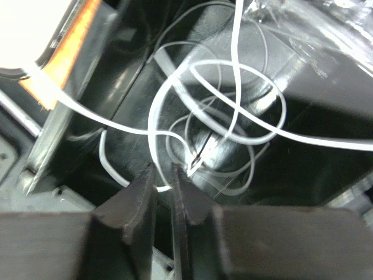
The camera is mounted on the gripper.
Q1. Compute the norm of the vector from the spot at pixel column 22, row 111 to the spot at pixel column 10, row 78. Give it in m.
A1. Straight line: 0.046 meters.

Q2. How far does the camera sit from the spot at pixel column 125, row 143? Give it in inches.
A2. I'd estimate 7.5 inches.

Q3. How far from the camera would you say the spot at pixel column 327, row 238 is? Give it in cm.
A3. It's roughly 3.3 centimeters from the lens.

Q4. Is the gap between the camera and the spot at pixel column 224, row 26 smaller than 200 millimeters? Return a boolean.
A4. True

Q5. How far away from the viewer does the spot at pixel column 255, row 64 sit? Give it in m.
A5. Estimated at 0.154 meters.

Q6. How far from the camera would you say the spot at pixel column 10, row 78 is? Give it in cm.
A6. The depth is 17.0 centimeters.

